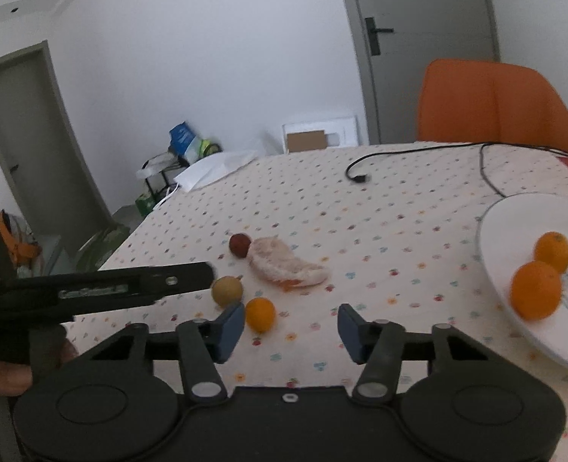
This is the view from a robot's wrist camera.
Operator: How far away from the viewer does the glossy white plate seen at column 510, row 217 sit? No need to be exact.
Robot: Looks like 19 cm.
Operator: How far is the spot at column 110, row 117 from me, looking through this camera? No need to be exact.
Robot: I'd say 194 cm.
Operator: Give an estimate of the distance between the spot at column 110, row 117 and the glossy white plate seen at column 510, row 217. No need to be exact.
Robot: It comes to 261 cm.
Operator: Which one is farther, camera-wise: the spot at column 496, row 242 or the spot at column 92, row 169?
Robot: The spot at column 92, row 169 is more distant.
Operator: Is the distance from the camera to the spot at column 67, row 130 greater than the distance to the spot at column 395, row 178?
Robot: Yes
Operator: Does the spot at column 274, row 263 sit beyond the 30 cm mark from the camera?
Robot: No
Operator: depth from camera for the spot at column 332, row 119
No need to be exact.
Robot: Its depth is about 158 cm.
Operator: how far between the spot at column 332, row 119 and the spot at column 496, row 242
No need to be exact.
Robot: I'd say 156 cm.
